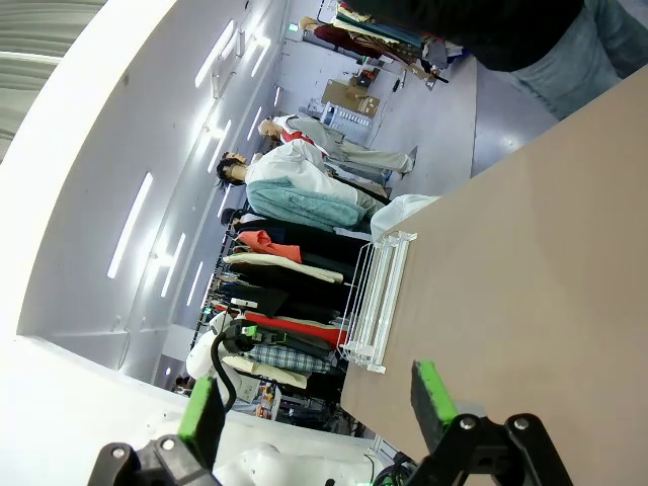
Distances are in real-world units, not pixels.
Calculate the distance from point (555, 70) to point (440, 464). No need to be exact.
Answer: 0.68 m.
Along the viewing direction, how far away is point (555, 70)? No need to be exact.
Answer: 0.50 m.
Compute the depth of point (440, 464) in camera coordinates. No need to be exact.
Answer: 0.08 m.
